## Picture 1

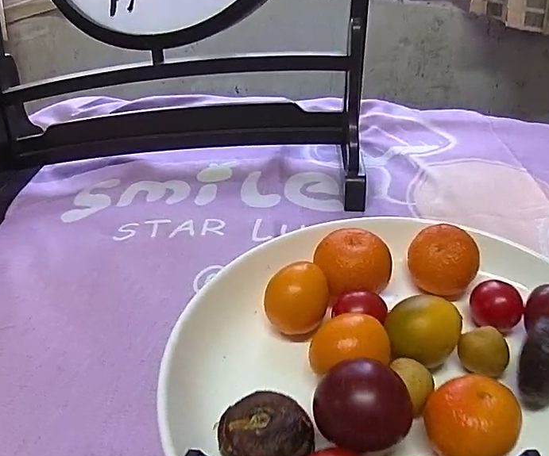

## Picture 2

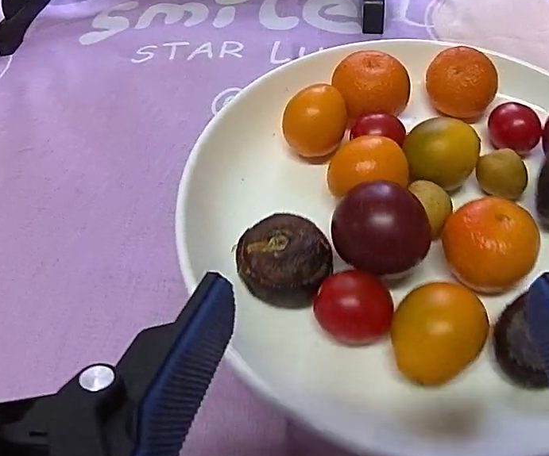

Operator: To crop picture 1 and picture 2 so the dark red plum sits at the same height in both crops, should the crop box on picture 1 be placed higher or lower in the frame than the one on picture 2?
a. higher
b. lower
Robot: b. lower
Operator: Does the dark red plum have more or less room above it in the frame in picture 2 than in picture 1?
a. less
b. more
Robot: a. less
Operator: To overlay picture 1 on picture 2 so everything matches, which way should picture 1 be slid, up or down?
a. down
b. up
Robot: b. up
